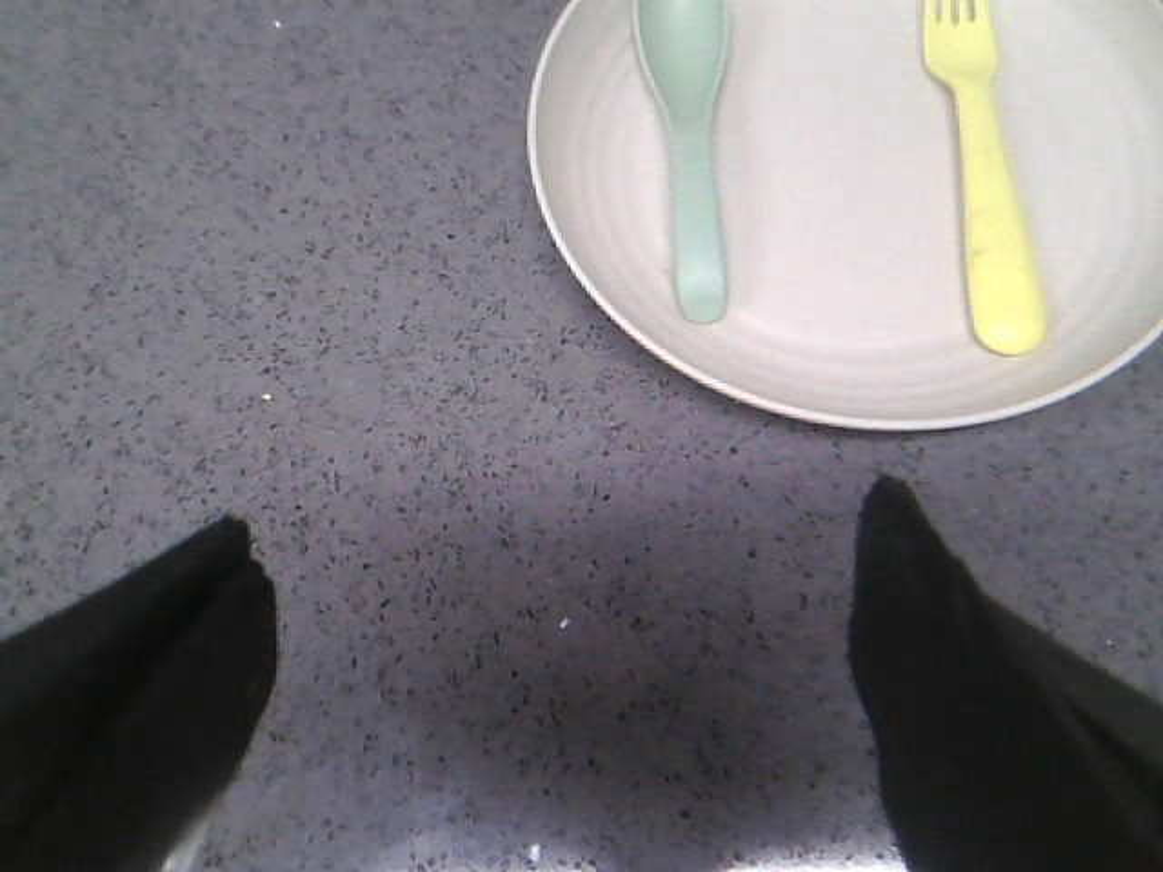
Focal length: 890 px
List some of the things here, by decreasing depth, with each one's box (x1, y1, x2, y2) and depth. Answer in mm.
- mint green spoon: [634, 0, 729, 323]; 325 mm
- white plate: [529, 0, 1163, 431]; 323 mm
- yellow fork: [923, 0, 1047, 354]; 283 mm

